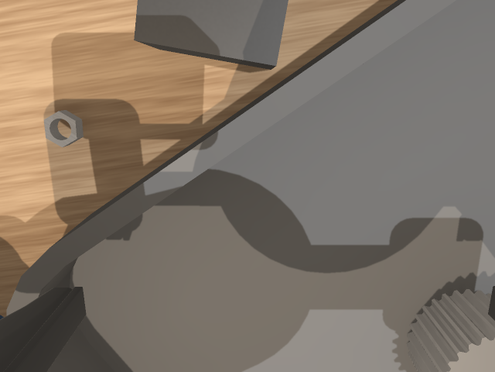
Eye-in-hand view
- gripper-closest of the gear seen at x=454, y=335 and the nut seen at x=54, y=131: the gear
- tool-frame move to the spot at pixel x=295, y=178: right 0.2 inches, up 1.0 inches and forward 1.2 inches
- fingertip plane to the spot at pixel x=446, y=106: 1.2 inches
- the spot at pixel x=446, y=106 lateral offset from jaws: right 2.0 inches
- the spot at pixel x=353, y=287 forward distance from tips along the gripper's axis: 1.1 inches
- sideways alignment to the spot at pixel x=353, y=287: right 1.0 inches
